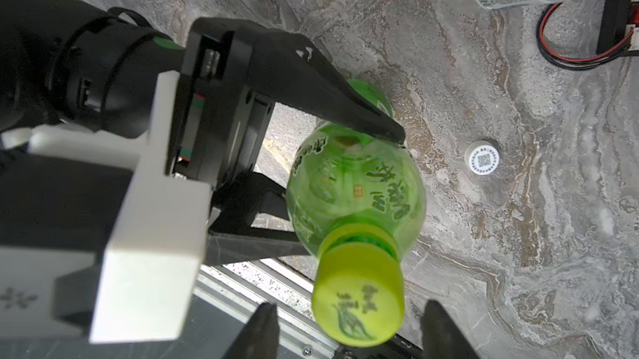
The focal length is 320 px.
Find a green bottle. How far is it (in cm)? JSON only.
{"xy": [354, 189], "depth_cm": 12.7}
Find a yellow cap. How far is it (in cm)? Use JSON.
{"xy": [357, 296], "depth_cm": 9.6}
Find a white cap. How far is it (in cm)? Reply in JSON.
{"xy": [482, 157], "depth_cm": 31.2}
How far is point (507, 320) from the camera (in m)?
0.38
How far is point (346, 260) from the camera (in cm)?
9.9
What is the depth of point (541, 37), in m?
0.29
